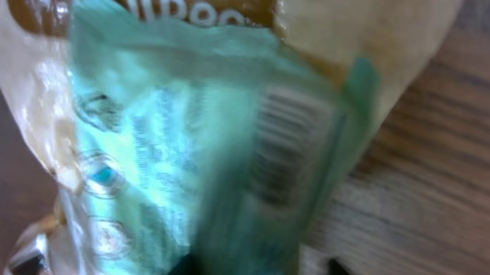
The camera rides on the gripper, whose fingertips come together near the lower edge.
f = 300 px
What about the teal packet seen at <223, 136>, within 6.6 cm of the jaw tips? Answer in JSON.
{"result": true}
